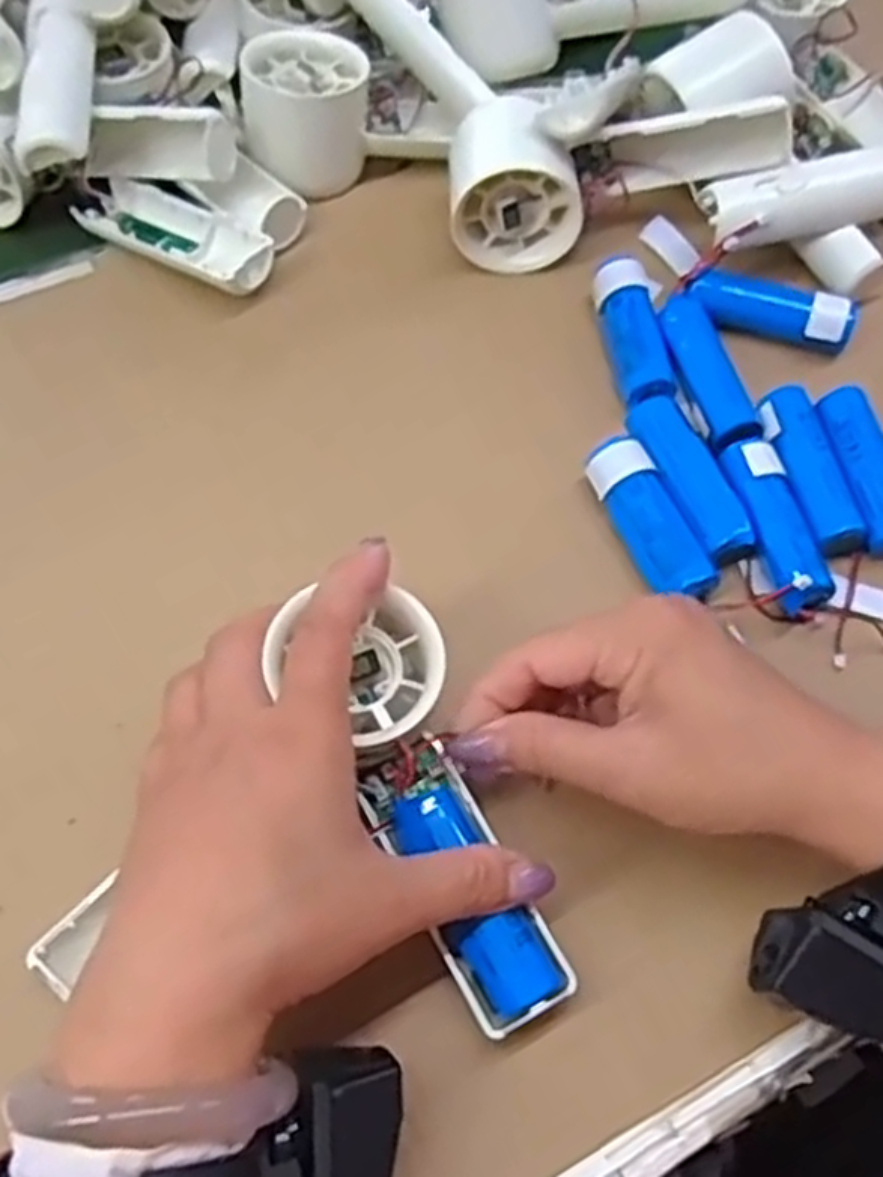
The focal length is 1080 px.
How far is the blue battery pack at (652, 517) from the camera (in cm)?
42.6
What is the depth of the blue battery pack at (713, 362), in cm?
46.3
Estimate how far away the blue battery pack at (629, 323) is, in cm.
47.1
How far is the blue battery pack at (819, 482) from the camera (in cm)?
44.2
